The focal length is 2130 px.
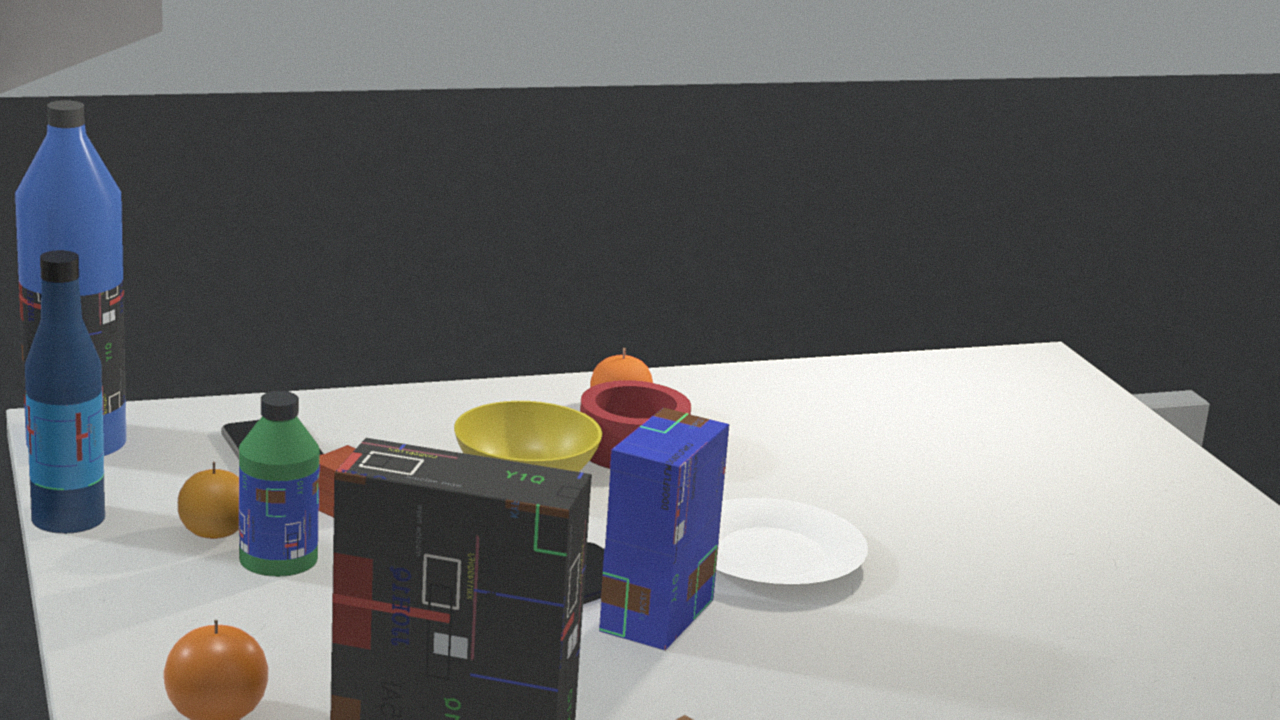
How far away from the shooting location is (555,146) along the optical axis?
590.4 centimetres

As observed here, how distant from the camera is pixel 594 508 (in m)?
1.866

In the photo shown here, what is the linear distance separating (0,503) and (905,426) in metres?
2.098

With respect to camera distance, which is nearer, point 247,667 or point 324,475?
point 247,667

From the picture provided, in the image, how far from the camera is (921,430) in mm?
2076

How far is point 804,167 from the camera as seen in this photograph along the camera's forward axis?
588.2cm

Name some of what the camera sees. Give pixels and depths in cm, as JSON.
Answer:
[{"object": "box", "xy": [663, 527], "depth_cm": 160.8}, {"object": "bowl", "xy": [529, 433], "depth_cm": 195.6}]

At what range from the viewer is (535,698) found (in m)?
1.442

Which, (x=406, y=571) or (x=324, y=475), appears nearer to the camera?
(x=406, y=571)

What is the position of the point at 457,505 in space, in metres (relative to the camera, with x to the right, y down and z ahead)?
(-0.120, 0.096, 1.403)

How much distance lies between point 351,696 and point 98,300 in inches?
20.98

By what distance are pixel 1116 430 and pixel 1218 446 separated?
7.445 feet

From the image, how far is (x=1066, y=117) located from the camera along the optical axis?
6578 mm

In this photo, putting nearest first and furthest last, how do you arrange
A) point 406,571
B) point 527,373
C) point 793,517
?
1. point 406,571
2. point 793,517
3. point 527,373

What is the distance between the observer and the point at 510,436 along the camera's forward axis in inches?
76.86

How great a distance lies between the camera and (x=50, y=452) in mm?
1726

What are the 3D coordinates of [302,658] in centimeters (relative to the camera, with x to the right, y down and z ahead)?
(-25.2, 22.3, 159.6)

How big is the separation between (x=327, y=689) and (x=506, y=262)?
3.467 metres
